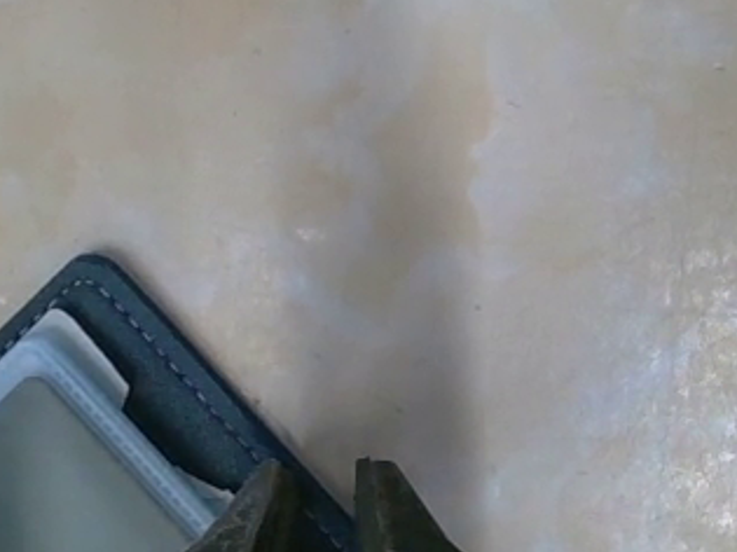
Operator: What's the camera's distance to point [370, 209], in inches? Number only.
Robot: 5.8
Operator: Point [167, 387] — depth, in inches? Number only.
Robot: 5.9
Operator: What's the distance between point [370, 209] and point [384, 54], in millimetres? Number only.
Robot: 22
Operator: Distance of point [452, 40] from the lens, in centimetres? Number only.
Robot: 14.4
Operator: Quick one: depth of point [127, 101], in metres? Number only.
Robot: 0.149
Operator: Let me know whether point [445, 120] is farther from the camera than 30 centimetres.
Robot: nope
